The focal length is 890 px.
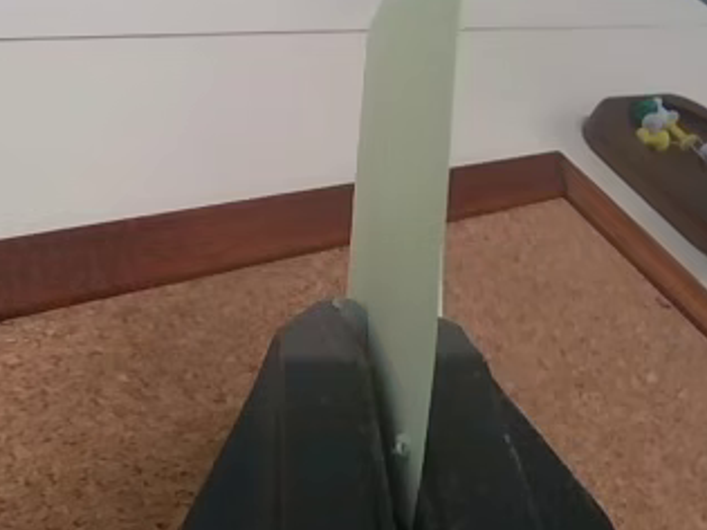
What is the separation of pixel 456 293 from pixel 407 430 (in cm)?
14.8

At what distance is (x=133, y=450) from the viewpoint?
0.146m

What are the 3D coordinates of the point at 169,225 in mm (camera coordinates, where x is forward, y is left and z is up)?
(187, 39, 8)

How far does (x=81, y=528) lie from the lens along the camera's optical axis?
0.132 meters

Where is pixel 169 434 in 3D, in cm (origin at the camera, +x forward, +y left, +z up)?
(15.1, 3.2, -2.9)

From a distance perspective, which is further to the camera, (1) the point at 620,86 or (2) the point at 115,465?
(1) the point at 620,86

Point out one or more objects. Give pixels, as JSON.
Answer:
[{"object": "note", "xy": [418, 135]}]

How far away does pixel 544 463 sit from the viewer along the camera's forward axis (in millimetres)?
71

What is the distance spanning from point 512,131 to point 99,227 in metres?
0.198

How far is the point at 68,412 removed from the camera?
14.5 cm

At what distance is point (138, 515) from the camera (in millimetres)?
138

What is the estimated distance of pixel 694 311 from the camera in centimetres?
26.4

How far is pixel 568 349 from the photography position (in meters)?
0.223

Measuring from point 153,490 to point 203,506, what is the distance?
0.264ft

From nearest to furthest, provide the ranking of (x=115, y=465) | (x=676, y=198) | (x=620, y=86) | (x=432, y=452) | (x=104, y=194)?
1. (x=432, y=452)
2. (x=115, y=465)
3. (x=104, y=194)
4. (x=676, y=198)
5. (x=620, y=86)

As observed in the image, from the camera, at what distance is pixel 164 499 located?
0.465 feet

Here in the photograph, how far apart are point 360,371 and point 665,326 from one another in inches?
7.66

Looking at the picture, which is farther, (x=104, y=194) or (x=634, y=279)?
(x=634, y=279)
